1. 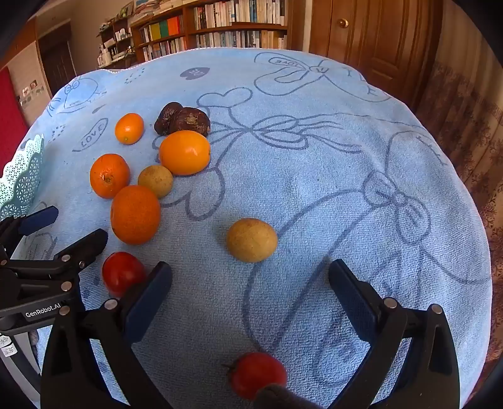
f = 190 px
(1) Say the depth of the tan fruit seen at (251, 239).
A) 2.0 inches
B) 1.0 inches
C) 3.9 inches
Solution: C
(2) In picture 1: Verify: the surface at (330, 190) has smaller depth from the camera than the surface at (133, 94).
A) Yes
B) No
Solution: A
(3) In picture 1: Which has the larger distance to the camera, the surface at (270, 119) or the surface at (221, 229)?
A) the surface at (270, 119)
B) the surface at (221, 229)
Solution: A
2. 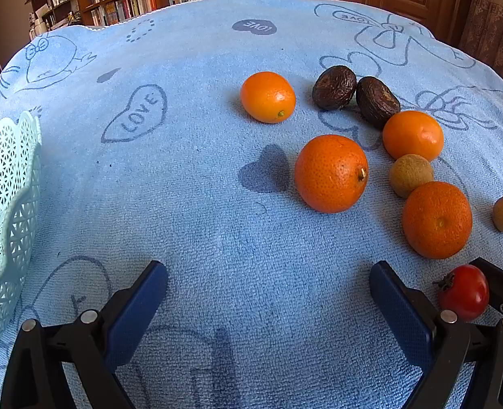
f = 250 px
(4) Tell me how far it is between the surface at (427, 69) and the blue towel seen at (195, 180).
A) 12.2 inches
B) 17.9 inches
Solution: A
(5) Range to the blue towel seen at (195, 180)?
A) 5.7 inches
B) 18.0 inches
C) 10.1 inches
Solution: A
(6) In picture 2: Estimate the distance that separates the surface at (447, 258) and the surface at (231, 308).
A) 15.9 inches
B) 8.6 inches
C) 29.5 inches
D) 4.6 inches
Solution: D
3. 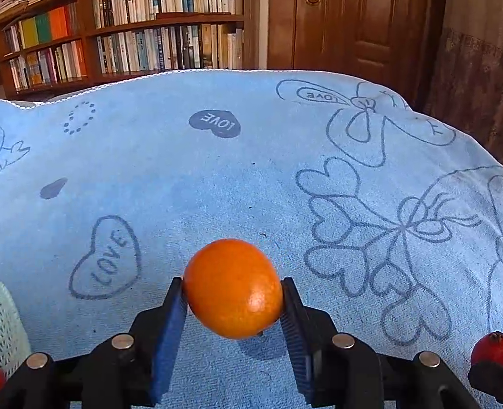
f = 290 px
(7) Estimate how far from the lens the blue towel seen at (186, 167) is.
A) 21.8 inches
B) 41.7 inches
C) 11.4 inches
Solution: C
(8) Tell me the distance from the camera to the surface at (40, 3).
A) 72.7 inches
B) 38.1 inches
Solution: B
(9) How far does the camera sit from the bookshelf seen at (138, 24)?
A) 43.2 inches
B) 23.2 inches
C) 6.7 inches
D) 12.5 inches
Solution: A
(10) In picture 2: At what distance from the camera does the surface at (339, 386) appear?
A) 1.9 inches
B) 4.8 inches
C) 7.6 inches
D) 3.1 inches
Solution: D
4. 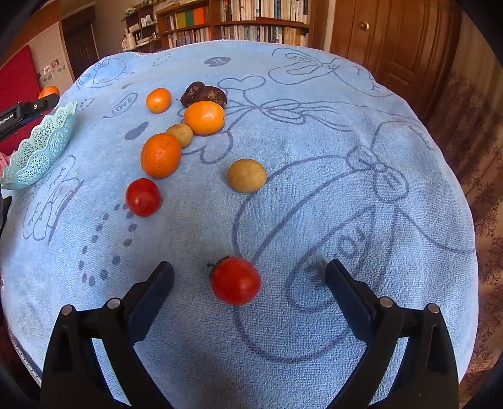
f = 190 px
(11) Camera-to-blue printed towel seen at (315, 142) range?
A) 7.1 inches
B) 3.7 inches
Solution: A
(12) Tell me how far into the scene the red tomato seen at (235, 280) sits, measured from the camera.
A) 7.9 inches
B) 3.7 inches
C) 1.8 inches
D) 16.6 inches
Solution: B
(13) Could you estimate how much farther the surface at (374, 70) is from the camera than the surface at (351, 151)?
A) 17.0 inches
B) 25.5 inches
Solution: B
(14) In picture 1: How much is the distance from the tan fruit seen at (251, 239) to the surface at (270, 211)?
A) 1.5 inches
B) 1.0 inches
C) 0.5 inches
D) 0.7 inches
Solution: A
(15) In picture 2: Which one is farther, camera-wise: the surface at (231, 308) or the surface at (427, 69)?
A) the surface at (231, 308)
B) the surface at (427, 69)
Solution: B
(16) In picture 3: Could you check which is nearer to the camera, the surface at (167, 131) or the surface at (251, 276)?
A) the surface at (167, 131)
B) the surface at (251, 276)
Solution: B
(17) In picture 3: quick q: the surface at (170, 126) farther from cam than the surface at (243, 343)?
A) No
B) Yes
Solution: B
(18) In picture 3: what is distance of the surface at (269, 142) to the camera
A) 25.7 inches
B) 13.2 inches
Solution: B
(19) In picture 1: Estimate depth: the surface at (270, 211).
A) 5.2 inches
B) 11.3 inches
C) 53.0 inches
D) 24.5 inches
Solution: A
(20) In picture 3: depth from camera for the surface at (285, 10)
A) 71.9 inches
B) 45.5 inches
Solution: B
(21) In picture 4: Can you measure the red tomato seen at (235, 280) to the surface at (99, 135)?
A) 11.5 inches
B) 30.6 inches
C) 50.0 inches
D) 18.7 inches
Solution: A
